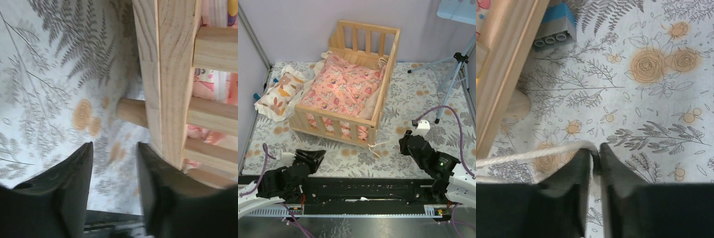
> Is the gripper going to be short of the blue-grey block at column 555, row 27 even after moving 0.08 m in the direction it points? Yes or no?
yes
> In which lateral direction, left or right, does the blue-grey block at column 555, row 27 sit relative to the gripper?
left
